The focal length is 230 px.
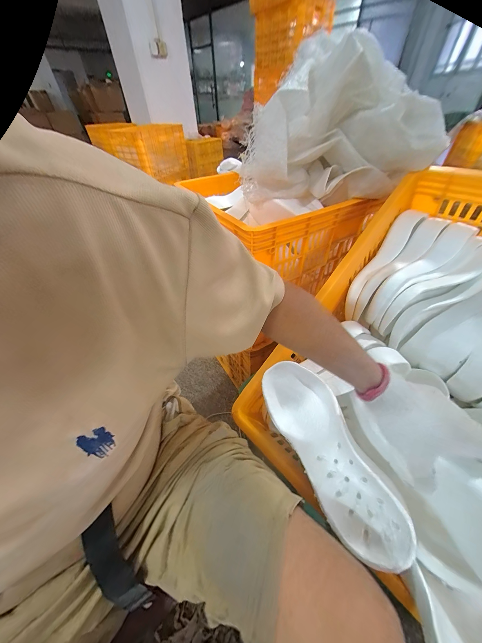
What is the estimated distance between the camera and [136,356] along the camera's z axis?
19.6 centimetres

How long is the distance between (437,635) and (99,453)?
1.287 ft

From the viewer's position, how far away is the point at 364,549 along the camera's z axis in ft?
0.979

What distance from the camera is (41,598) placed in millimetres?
237

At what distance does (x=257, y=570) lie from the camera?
0.239 m

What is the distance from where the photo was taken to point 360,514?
12.78 inches

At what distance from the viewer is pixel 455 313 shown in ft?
1.445

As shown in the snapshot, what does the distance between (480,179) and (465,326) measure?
0.969 feet

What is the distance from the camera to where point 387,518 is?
30.6 centimetres

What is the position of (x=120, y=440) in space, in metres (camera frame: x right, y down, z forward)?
(-0.123, 0.122, 0.231)

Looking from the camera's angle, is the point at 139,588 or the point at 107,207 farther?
the point at 139,588

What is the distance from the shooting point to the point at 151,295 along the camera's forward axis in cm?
17.6

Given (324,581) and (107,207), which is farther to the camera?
(324,581)

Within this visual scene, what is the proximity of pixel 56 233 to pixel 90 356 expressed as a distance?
8.7 cm

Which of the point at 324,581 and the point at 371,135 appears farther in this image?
the point at 371,135

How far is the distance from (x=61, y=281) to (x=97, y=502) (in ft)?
0.816

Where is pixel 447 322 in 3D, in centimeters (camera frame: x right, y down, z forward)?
(40.5, 0.1, 44.4)

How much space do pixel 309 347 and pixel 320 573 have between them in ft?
0.781

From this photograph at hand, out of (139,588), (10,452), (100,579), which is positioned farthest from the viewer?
(139,588)

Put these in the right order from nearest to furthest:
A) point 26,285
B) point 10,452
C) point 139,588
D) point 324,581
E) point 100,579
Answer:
point 26,285, point 10,452, point 324,581, point 100,579, point 139,588

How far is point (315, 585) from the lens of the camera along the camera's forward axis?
0.224 metres

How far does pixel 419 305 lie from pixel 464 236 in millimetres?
217

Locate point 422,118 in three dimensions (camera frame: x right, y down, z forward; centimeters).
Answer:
(38.7, -43.0, 48.0)
